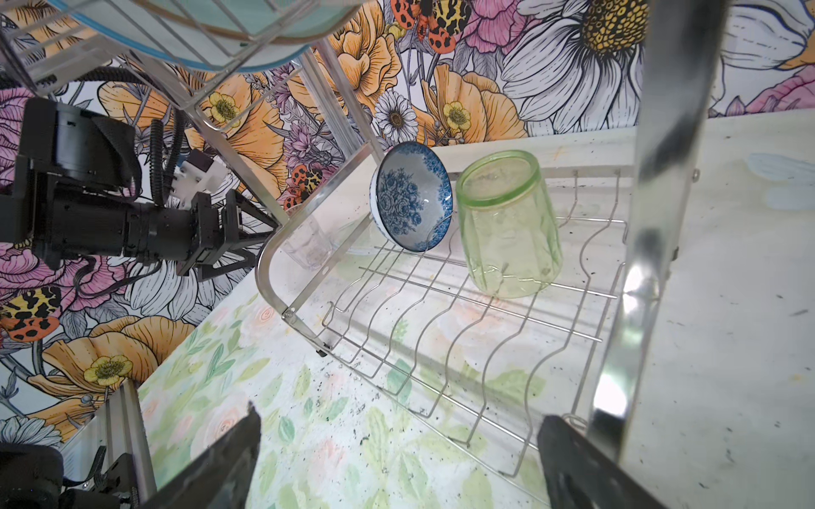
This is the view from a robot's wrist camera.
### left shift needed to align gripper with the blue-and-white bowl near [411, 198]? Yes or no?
no

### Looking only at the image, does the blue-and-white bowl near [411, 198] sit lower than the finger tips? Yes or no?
no

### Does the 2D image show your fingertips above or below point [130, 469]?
above

